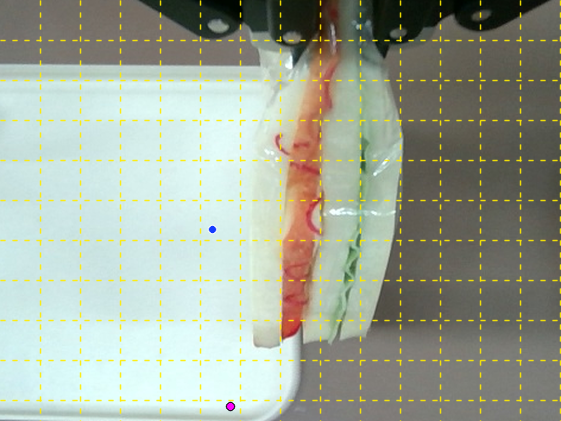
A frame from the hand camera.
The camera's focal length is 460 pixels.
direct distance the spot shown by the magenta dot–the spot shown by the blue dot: 12.6 cm
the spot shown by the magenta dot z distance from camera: 30.4 cm
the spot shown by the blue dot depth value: 34.3 cm
